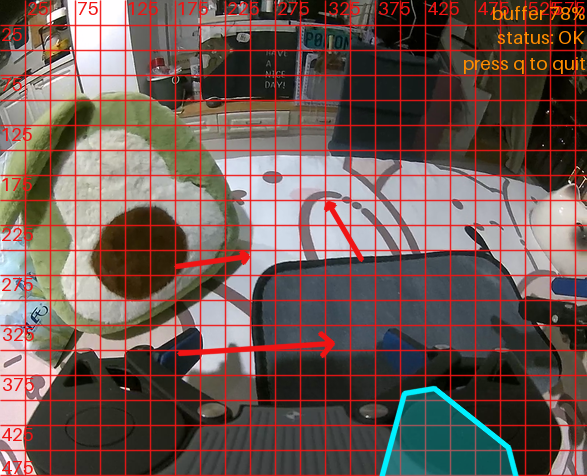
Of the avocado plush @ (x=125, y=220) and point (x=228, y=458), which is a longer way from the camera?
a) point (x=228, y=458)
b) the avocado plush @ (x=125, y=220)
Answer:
b
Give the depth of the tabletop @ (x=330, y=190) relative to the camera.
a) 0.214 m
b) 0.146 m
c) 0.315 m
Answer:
c
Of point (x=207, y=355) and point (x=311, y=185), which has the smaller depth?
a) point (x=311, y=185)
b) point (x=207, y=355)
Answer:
b
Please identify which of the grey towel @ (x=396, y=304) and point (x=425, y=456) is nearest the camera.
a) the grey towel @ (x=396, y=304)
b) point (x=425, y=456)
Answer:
b
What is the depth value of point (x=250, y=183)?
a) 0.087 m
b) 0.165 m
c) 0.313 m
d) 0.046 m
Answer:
c
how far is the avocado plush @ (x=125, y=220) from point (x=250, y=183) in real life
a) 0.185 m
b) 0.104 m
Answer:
a
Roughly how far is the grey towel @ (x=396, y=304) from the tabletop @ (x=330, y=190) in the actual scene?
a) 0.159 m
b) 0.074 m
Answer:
a
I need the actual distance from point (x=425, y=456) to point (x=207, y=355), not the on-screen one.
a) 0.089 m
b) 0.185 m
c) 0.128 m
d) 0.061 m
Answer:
b
